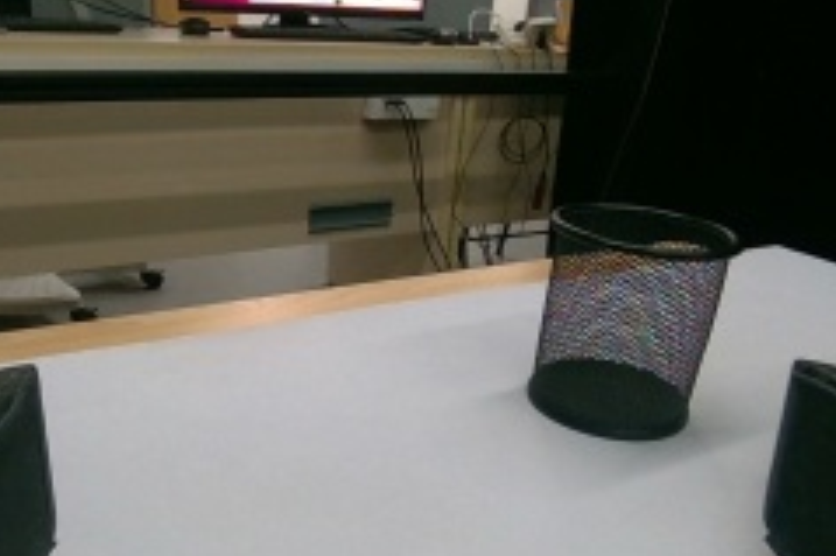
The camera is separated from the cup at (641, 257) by 34 centimeters.
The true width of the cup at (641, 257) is 8 centimeters.
